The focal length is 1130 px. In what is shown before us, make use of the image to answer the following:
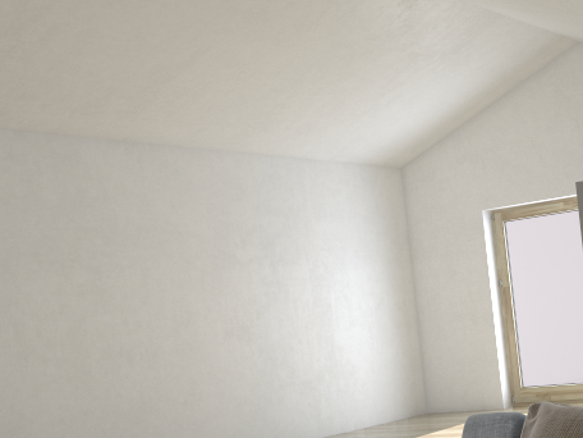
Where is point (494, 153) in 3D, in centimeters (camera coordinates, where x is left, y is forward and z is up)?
(-216, 1205, 71)

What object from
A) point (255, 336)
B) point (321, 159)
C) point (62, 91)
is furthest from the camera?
point (321, 159)

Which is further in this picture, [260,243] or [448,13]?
[260,243]

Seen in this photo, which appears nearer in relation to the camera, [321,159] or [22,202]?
[22,202]

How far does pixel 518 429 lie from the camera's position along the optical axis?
3556 mm

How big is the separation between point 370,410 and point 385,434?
1.14 m

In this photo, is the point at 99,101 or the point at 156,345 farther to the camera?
the point at 156,345

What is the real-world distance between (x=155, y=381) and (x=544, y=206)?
15.3 ft

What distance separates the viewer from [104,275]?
368 inches

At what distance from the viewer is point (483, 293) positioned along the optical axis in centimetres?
1209

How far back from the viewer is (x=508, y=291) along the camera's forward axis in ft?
39.7

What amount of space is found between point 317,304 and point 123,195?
2.56 m

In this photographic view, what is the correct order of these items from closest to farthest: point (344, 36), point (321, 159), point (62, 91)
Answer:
point (62, 91), point (344, 36), point (321, 159)

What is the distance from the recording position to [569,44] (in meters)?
11.4

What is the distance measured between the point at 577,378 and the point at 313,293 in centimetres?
293

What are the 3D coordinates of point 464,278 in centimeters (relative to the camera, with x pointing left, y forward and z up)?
(-188, 1225, -64)

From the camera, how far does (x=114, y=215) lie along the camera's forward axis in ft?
31.2

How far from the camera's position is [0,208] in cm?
872

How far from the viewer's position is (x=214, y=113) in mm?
9878

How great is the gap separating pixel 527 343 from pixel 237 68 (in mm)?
4705

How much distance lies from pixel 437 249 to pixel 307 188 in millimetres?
1873

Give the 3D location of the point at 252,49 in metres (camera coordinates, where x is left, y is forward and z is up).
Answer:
(0.29, 9.12, 1.31)

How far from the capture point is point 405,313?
12.5 meters
